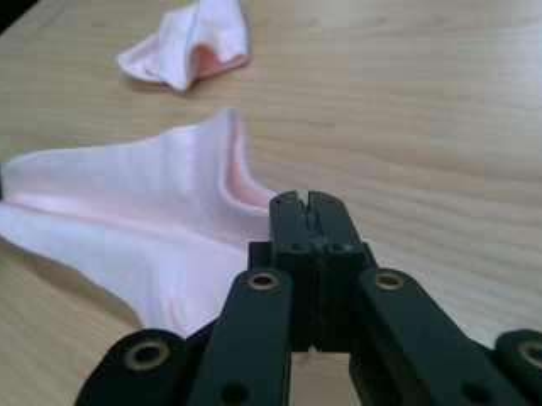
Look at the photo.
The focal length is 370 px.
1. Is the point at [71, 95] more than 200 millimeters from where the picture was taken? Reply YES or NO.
YES
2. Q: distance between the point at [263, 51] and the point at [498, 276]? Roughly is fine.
Around 21 centimeters.
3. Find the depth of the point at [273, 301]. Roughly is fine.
7 centimeters.
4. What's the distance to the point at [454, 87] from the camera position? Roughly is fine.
I'd estimate 19 centimeters.
